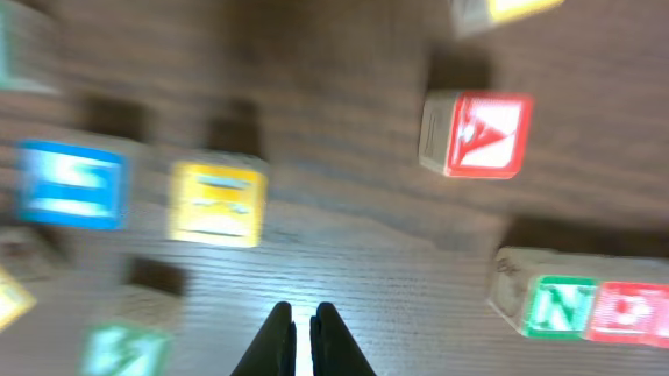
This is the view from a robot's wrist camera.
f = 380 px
Give me the width of the red-faced cube at 475,121, please. I need it in mm. Leave out the unit.
40
